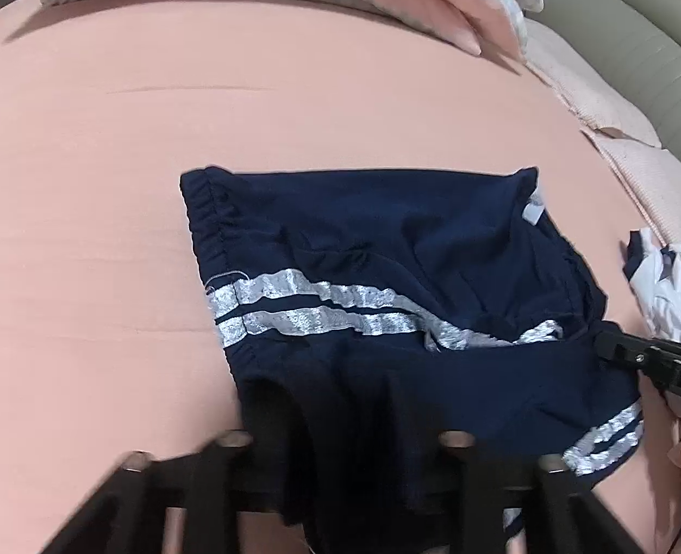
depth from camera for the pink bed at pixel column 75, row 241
138 millimeters.
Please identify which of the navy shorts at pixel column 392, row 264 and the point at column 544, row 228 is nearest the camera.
The navy shorts at pixel column 392, row 264.
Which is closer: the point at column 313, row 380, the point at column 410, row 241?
The point at column 313, row 380.
